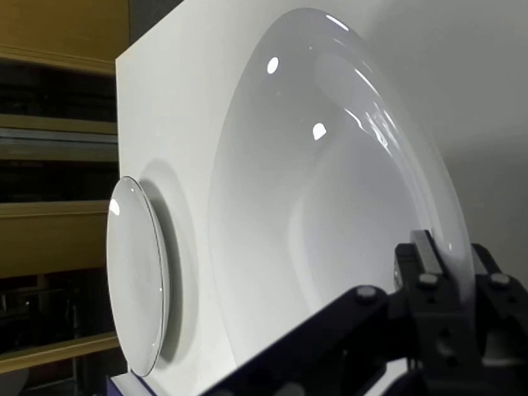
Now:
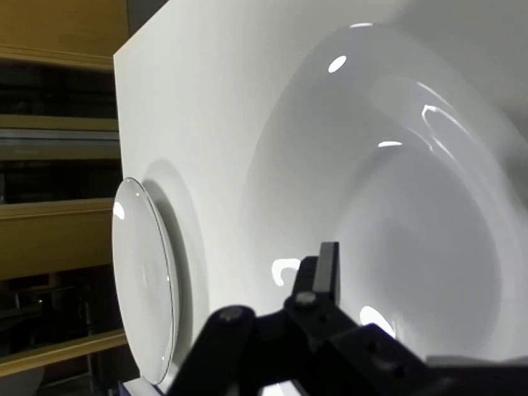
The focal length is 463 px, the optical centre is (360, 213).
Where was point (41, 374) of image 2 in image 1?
[25, 376]
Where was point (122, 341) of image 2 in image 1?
[109, 345]
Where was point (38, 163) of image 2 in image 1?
[33, 163]
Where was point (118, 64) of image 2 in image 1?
[119, 68]
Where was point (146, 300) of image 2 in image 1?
[137, 297]
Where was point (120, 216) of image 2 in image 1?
[116, 212]
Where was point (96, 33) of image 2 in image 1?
[97, 37]
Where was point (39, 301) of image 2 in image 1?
[26, 303]
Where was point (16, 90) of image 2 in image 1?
[13, 91]
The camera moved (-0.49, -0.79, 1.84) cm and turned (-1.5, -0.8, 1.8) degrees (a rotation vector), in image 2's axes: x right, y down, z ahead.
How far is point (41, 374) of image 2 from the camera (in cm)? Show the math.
Match in image 1: (25, 376)
Lens distortion: small
With the camera's turn undone = (25, 376) rotated by (1.5, 0.8, -1.8) degrees = (43, 371)
Shift in y = 371 - 374 = -3 px, too small to triangulate
Depth by eye ≈ 223.6 cm
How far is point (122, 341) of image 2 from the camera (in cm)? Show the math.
Match in image 1: (109, 345)
Lens distortion: small
With the camera's turn undone = (109, 345) rotated by (1.5, 0.8, -1.8) degrees = (123, 339)
Shift in y = 339 - 341 = -2 px, too small to triangulate
Depth by eye ≈ 228.2 cm
